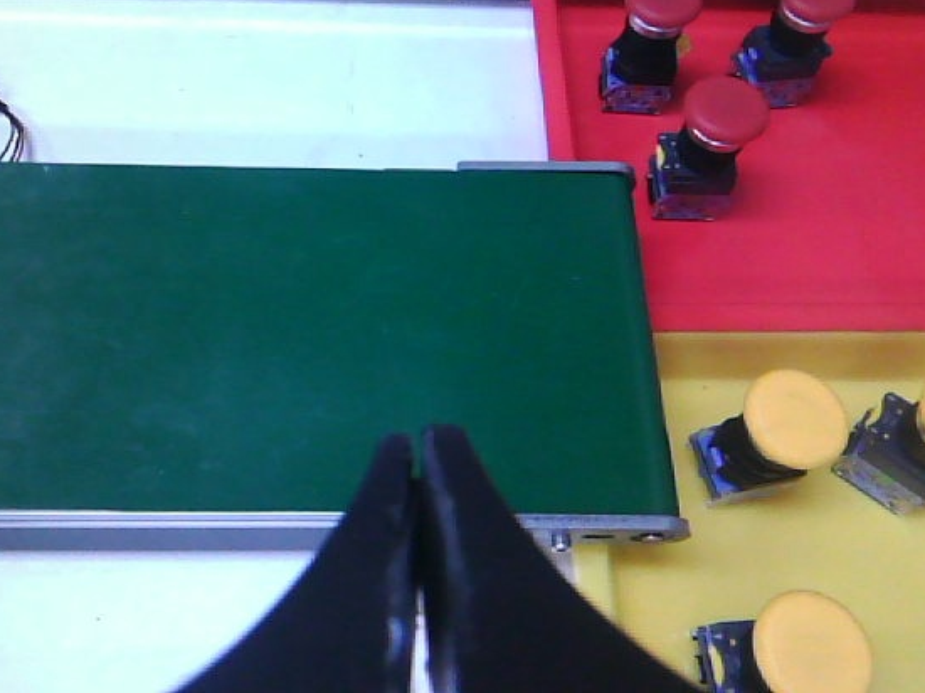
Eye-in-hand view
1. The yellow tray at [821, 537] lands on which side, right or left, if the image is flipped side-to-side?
left
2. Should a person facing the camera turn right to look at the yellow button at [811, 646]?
no
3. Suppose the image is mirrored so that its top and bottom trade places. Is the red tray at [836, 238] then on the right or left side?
right
